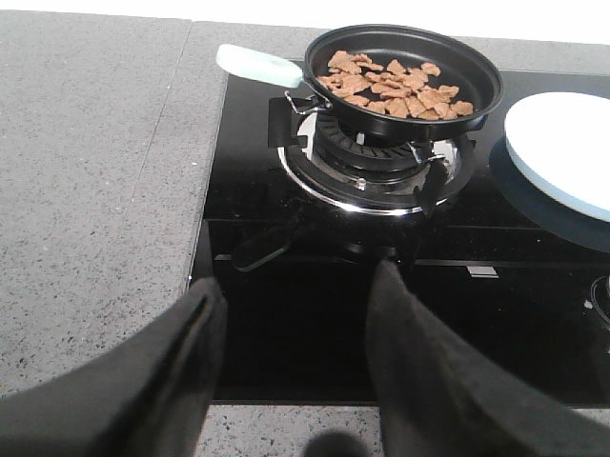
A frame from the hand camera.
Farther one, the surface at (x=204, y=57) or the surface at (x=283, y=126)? The surface at (x=204, y=57).
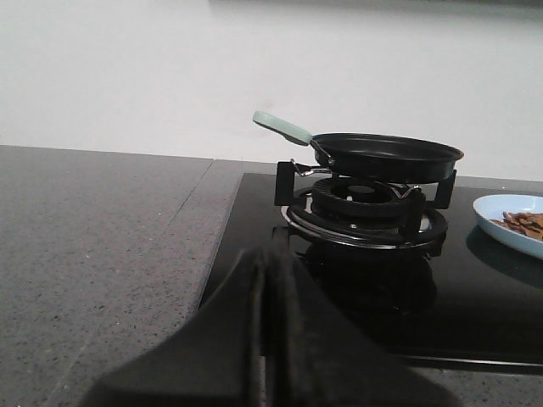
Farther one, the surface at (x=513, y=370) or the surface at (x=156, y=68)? The surface at (x=156, y=68).
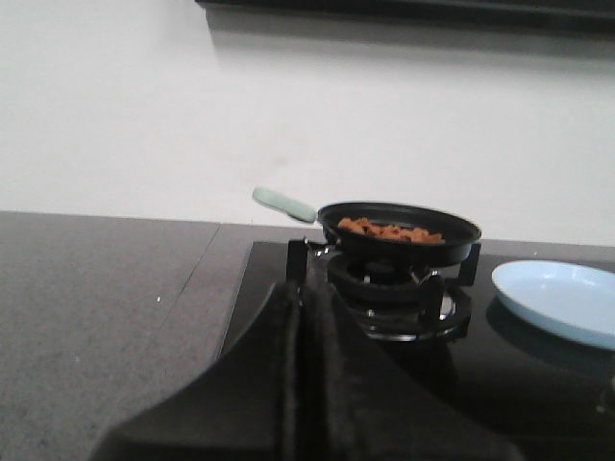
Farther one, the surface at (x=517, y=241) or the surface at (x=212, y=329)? The surface at (x=517, y=241).
